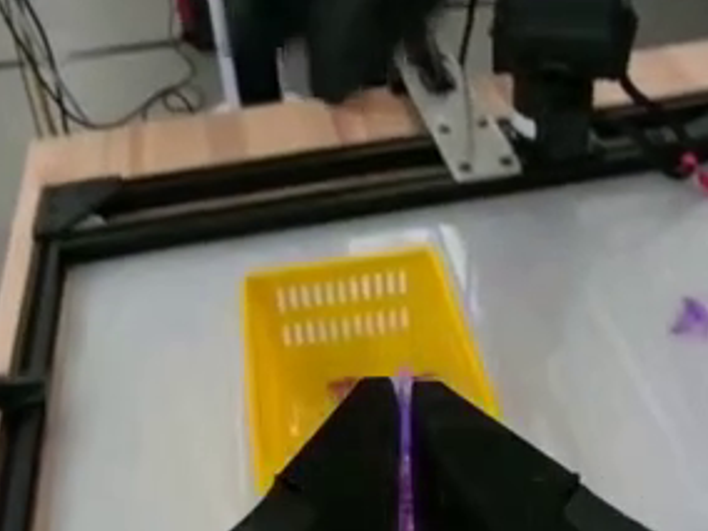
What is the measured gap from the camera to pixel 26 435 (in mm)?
434

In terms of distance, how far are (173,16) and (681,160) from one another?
8.476ft

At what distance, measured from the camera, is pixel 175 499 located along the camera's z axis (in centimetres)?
41.1

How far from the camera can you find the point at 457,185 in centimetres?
58.2

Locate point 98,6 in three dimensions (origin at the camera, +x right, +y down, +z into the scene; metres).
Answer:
(-0.955, -0.966, 2.989)

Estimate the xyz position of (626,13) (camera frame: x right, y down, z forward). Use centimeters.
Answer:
(17.1, -15.8, 51.1)

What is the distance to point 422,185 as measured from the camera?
58.2cm

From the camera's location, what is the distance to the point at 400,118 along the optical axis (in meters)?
0.668

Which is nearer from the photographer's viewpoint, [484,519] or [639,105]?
[484,519]

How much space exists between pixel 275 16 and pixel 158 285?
0.385 m

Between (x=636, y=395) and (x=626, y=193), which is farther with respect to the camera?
(x=626, y=193)

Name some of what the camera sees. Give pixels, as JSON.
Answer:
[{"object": "thin purple trinket", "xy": [405, 459]}]

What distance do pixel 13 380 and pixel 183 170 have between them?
232mm

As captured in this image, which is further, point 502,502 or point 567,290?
point 567,290

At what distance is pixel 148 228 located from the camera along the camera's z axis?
56.6 cm

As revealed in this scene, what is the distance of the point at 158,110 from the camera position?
239.3 centimetres

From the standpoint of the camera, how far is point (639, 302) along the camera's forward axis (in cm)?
50.0
